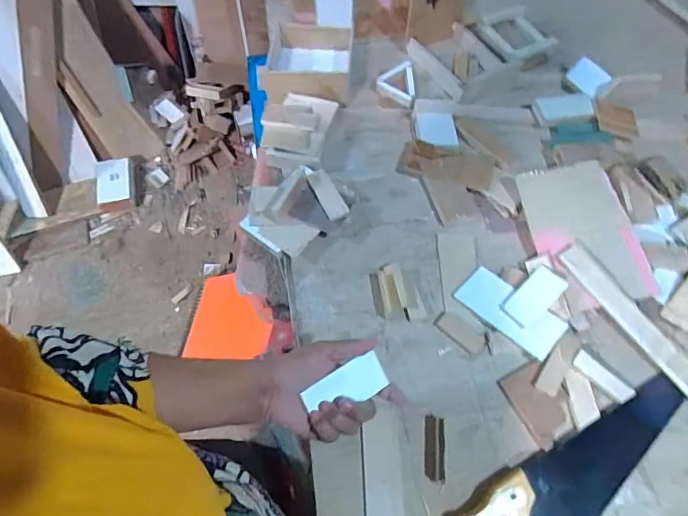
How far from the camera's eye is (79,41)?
1274 millimetres

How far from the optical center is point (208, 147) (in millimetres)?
1568

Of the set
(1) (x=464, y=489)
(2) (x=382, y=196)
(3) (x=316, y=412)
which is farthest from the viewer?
(2) (x=382, y=196)

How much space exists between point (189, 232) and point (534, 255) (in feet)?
3.773

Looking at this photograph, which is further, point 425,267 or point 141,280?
point 141,280

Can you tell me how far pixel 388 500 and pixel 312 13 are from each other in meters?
0.818

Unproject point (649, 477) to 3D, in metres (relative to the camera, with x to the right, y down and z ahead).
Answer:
(0.347, 0.249, 0.508)

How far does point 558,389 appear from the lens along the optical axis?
545 millimetres

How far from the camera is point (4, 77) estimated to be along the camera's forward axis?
4.214 feet

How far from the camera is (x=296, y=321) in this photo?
1.986 ft

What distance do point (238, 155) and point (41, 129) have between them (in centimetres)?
60.4

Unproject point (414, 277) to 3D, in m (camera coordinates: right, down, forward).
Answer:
(0.099, 0.028, 0.627)

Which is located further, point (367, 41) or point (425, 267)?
point (367, 41)

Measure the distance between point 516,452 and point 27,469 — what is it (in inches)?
19.31

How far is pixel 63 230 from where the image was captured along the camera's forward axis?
4.749ft

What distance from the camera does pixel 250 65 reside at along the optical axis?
140.5 cm

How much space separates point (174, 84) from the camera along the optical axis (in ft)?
5.722

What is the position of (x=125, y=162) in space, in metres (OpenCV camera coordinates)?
(-0.739, -0.323, 1.512)

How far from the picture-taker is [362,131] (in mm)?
756

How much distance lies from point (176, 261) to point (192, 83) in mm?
563

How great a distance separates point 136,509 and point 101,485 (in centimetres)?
2.1

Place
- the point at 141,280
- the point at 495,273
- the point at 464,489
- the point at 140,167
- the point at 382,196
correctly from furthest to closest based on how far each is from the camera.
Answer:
the point at 140,167 → the point at 141,280 → the point at 382,196 → the point at 495,273 → the point at 464,489

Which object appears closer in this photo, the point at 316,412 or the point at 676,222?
the point at 316,412
